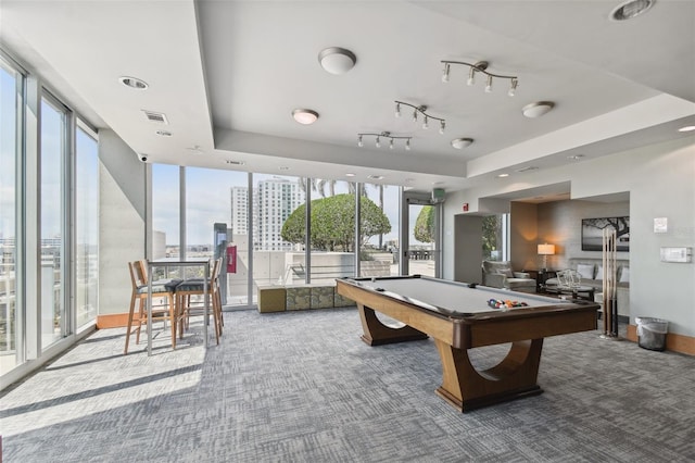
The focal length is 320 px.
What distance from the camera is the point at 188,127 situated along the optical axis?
3.37m

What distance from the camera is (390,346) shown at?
387cm

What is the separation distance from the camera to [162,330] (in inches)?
178

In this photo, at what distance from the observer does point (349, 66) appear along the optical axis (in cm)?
245

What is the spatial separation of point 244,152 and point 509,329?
355 cm

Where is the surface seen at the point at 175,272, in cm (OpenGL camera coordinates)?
(-297, -70, -557)

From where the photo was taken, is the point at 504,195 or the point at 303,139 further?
the point at 504,195

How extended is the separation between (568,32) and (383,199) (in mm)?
5729

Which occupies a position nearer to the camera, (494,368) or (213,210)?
(494,368)

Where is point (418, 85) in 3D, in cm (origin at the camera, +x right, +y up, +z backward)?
(64, 131, -289)

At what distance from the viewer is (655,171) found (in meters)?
3.97

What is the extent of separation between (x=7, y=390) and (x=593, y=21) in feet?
16.2

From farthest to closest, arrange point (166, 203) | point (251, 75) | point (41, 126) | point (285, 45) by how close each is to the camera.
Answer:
1. point (166, 203)
2. point (41, 126)
3. point (251, 75)
4. point (285, 45)

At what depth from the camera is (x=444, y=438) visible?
6.81 feet

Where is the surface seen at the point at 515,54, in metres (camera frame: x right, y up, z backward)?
(1.25, 1.31, -2.41)

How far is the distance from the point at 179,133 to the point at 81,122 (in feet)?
6.23

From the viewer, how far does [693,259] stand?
3654 millimetres

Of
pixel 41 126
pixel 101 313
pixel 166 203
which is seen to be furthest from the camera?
pixel 166 203

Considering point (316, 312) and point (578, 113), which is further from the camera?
point (316, 312)

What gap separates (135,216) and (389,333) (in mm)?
4083

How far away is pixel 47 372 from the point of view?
3.10 metres

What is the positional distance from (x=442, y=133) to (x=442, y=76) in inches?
56.0

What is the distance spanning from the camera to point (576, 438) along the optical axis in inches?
81.3
